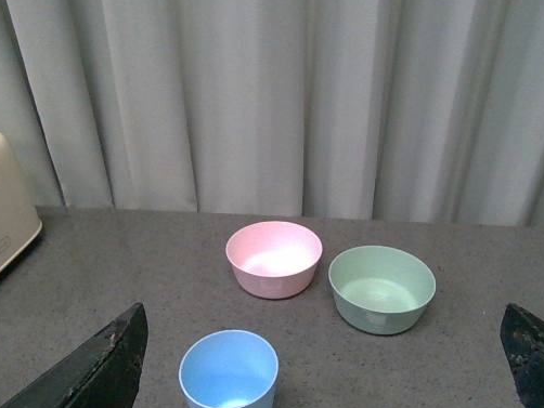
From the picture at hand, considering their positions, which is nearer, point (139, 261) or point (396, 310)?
point (396, 310)

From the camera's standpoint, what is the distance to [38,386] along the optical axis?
0.233 feet

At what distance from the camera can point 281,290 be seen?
0.504 metres

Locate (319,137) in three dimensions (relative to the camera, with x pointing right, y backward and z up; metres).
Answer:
(0.071, -0.650, 0.099)

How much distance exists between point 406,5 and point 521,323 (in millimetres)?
569

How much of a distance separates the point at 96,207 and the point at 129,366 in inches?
27.04

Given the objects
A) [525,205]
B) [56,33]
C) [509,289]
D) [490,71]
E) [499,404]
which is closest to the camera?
[499,404]

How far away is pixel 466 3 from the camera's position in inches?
21.06

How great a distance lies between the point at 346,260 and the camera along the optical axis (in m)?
0.523

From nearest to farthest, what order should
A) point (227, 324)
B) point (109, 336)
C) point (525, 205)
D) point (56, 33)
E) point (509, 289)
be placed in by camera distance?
1. point (109, 336)
2. point (227, 324)
3. point (509, 289)
4. point (56, 33)
5. point (525, 205)

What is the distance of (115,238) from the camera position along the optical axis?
2.090 ft

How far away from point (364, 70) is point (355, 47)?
0.106ft

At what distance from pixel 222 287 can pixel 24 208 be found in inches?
11.73

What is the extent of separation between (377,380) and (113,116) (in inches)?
19.96

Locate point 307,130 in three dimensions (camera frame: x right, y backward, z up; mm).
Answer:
(53, -649, 110)

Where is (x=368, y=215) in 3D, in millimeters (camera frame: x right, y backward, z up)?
(156, -693, -20)

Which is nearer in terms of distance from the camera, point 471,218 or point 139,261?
point 139,261

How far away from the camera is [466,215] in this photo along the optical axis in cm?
71.5

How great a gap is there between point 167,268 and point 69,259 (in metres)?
0.142

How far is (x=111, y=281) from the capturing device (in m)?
0.549

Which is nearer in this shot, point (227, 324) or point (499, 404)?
point (499, 404)

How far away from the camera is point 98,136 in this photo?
2.172 ft

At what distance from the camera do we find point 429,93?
1.999 feet
